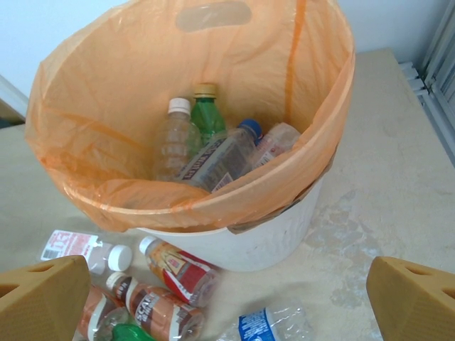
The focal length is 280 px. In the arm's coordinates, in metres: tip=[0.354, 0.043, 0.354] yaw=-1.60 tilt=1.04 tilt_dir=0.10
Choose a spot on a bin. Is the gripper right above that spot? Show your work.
Bin: at (270, 234)
Going straight down, the gripper lands at: (281, 324)
Error right in the picture ≈ 0.004 m
Error up in the picture ≈ 0.067 m
Picture right, in the arm's axes = (cos(yaw), sin(yaw)) = (cos(-1.60), sin(-1.60)) = (-0.029, -1.000)
Picture up, in the arm's axes = (-sin(yaw), cos(yaw)) = (1.000, -0.029)
Move = error right × picture right + error up × picture up = 0.004 × (-0.029, -1.000) + 0.067 × (1.000, -0.029) = (0.067, -0.006) m
Target = tip + move = (0.354, 0.043) + (0.067, -0.006) = (0.421, 0.037) m
Distance to move = √(0.067² + (-0.006)²) = 0.067 m
Lined up (within 0.02 m)? 0.067 ≥ 0.02, so no
